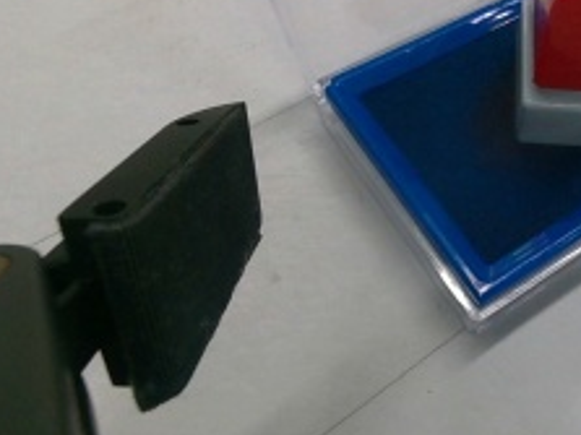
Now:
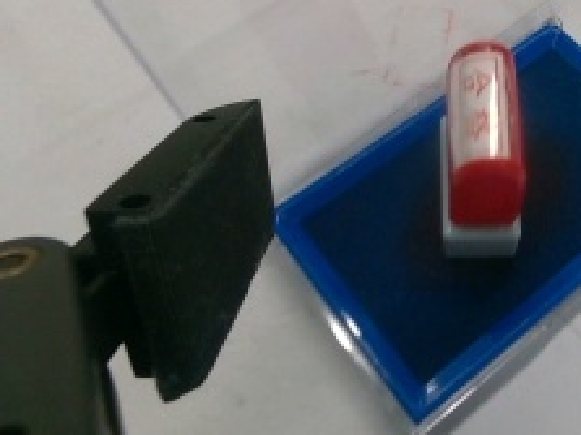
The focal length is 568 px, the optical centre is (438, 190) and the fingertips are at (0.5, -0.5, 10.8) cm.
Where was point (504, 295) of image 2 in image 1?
out of view
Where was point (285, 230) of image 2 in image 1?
[342, 104]
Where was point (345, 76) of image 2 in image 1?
out of view
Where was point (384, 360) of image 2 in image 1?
[445, 235]
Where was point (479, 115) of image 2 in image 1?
out of view
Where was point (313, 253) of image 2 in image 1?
[372, 126]
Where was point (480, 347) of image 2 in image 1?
[553, 234]
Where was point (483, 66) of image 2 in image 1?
out of view
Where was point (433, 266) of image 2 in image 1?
[504, 149]
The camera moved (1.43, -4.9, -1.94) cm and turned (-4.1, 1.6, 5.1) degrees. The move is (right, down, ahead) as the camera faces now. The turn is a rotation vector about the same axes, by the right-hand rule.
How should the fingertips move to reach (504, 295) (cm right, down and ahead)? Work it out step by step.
In image 1: out of view, so can't triangulate
Depth by eye ≈ 17.6 cm
Right of the camera = (x − centre x) × depth / focal length = (504 − 438) × 17.6 / 568 = 2.0 cm
Down from the camera = (y − centre y) × depth / focal length = (295 − 190) × 17.6 / 568 = 3.3 cm
Offset = (right, down, depth) − fingertips = (2.0, 3.3, 17.6) − (0.5, -0.5, 10.8) = (1.5, 3.8, 6.8) cm
If I closed now, would that point be between the fingertips? no
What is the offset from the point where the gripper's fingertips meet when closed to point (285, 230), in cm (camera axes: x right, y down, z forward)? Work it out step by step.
In image 1: (342, 104)
Lens distortion: small
Corrected for the turn = (342, 104) rotated by (4.1, -1.6, -5.1) degrees = (315, 71)
Parallax in y = 71 − 230 = -159 px
Pixels from centre = 71 − 190 = -119 px
Depth = (focal length × move down − pixels from centre × move ahead) / parallax = (568 × (-4.9) − (-119) × (-1.94)) / (-159) = (-2783.2 − 230.86) / (-159) = -3014.06 / (-159) = 19.0 cm
Right of the camera = (x − centre x) × depth / focal length = (285 − 438) × 19.0 / 568 = -5.1 cm
Down from the camera = (y − centre y) × depth / focal length = (230 − 190) × 19.0 / 568 = 1.3 cm
Offset = (right, down, depth) − fingertips = (-5.1, 1.3, 19.0) − (0.5, -0.5, 10.8) = (-5.6, 1.8, 8.2) cm
If I closed now, would that point be between the fingertips? no
